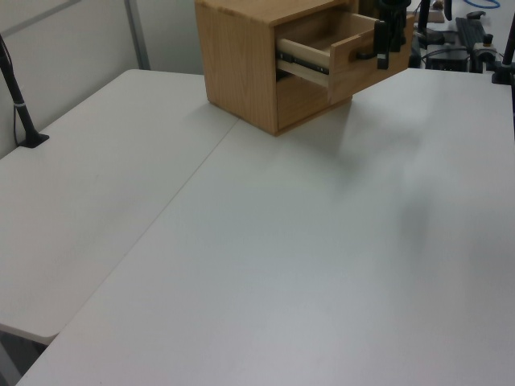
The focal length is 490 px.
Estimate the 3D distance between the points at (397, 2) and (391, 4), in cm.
1.1
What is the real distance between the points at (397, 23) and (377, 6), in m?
0.05
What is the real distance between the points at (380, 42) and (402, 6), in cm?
7.9
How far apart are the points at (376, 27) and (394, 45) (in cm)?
13.8
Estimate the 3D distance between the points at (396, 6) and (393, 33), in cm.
5.3
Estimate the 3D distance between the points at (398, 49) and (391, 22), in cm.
11.8
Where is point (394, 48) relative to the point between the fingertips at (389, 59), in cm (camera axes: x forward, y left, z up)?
2.5, -1.9, 3.0
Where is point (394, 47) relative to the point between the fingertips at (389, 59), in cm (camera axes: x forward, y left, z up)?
2.4, -1.9, 3.1
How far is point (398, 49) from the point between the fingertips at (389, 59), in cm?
4.4
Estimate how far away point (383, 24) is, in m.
0.95
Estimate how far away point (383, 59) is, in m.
1.00
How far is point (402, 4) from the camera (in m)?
0.95
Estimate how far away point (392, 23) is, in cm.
97.5
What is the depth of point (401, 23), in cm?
101.7
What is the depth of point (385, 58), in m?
1.00
